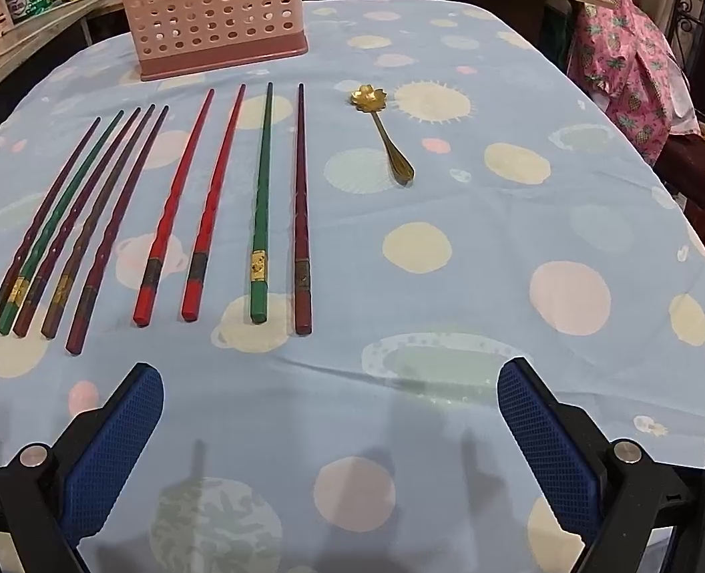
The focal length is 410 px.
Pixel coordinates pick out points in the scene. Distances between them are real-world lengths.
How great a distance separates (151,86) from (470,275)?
0.361 metres

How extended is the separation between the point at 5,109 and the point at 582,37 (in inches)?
44.90

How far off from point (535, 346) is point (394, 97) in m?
0.228

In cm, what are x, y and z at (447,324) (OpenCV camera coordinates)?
(4.3, 1.8, 18.4)

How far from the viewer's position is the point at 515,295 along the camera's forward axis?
19.2cm

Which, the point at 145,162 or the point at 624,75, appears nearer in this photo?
the point at 145,162

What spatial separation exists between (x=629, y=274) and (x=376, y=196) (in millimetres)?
156

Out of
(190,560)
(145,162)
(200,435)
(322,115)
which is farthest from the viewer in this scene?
(322,115)

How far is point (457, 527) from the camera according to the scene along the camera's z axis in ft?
0.430

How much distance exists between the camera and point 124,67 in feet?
1.300

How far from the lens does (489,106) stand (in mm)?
300

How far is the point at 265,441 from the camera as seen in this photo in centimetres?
15.3

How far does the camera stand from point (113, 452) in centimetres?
7.8

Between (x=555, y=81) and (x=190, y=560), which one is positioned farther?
(x=555, y=81)

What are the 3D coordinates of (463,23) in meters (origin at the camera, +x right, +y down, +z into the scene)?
(0.149, -0.336, 0.443)

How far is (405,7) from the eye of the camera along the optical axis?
0.488 metres

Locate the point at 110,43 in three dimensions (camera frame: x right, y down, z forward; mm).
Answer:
(-376, -373, 480)

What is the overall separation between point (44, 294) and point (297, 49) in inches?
13.07

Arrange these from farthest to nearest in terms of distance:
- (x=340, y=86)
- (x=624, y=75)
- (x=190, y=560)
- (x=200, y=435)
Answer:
(x=624, y=75), (x=340, y=86), (x=200, y=435), (x=190, y=560)

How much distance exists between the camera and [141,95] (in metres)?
0.338

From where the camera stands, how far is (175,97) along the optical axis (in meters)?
0.327

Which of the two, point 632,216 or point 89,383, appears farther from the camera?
point 632,216
